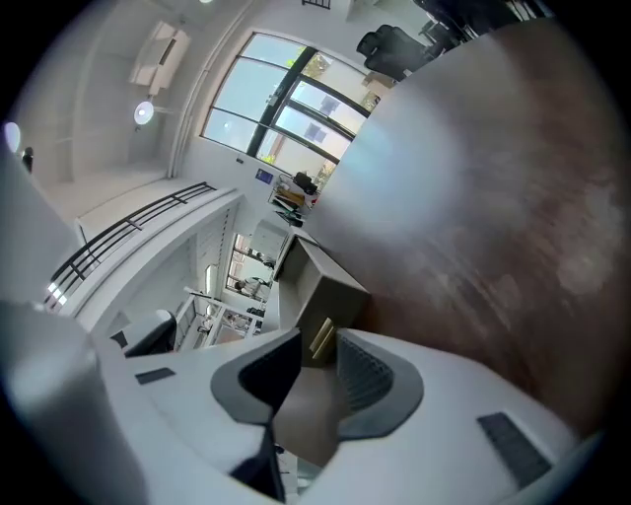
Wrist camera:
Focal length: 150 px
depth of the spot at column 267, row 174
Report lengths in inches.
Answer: About 145.8 inches from the camera.
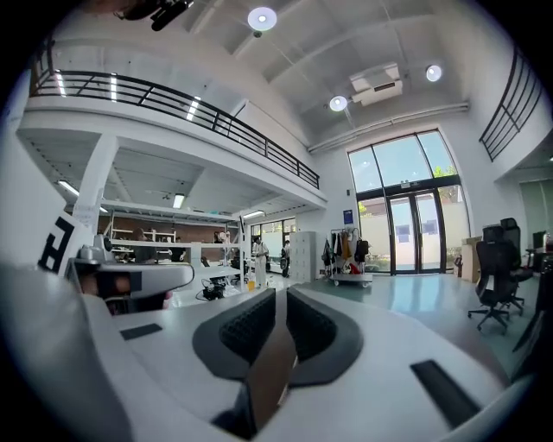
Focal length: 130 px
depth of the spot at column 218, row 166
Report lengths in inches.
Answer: About 73.2 inches from the camera.
